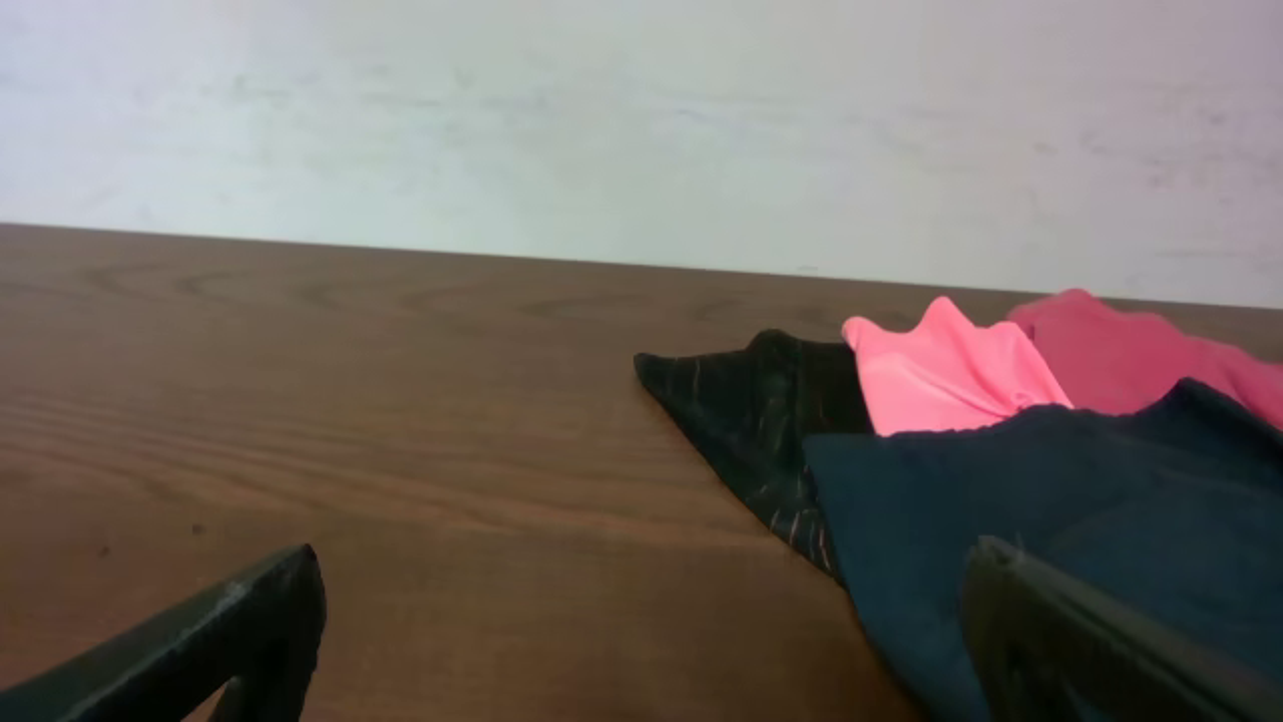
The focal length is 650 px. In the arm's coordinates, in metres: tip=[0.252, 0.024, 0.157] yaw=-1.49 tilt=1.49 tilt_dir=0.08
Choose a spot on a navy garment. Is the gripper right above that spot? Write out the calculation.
Navy garment: at (1003, 512)
Going straight down, the gripper lands: below the picture
Error right in the picture ≈ 0.183 m
Error up in the picture ≈ 0.179 m
Picture right, in the arm's axes = (cos(yaw), sin(yaw)) = (cos(-1.49), sin(-1.49)) = (0.081, -0.997)
Picture up, in the arm's axes = (-sin(yaw), cos(yaw)) = (0.997, 0.081)
Move = error right × picture right + error up × picture up = 0.183 × (0.081, -0.997) + 0.179 × (0.997, 0.081) = (0.193, -0.168) m
Target = tip + move = (0.252, 0.024) + (0.193, -0.168) = (0.445, -0.144) m
Distance to move = √(0.193² + (-0.168)²) = 0.256 m
Lined up (within 0.02 m)? 0.256 ≥ 0.02, so no
